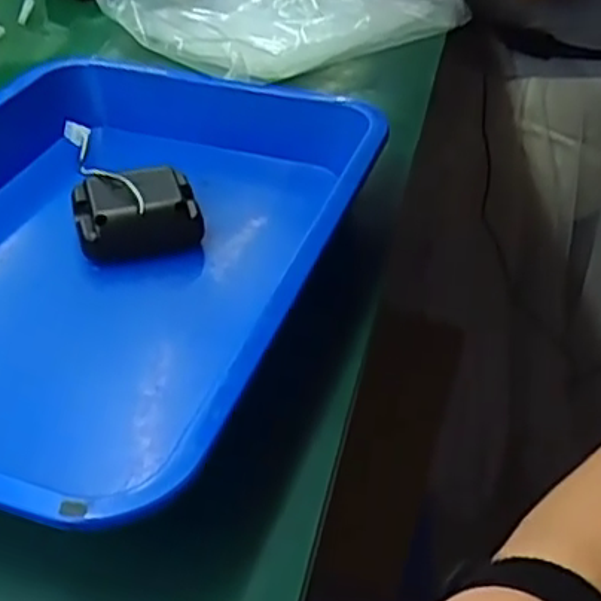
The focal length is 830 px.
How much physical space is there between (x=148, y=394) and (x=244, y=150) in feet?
0.85

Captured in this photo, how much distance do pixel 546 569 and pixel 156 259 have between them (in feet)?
0.93

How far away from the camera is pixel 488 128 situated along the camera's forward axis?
2.872 feet

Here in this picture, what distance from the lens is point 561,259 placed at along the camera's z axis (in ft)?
3.60

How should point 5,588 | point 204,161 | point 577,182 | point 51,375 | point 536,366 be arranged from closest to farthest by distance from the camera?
1. point 5,588
2. point 51,375
3. point 204,161
4. point 577,182
5. point 536,366

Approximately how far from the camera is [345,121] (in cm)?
56.5

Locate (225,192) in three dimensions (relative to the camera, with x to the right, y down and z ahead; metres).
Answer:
(-0.051, -0.073, 0.559)

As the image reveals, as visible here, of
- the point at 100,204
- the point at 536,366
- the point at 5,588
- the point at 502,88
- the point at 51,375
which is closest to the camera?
the point at 5,588

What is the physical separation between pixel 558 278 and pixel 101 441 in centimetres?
85.6

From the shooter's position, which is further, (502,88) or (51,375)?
(502,88)

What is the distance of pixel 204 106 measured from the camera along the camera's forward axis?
0.61 meters

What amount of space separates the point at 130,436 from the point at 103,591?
0.08m

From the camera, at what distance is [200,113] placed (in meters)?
0.61

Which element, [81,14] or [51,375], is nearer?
[51,375]

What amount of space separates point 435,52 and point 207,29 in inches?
8.23

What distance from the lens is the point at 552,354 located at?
1.17m

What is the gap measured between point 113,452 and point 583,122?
0.76m

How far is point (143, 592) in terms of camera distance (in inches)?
13.13

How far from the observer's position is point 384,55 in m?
0.74

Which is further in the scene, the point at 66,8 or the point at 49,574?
the point at 66,8

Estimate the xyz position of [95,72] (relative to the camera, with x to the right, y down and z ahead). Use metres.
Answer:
(-0.150, -0.168, 0.608)

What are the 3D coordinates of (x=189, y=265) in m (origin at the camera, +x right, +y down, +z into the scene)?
(-0.065, -0.021, 0.487)

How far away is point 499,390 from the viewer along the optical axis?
3.858 feet
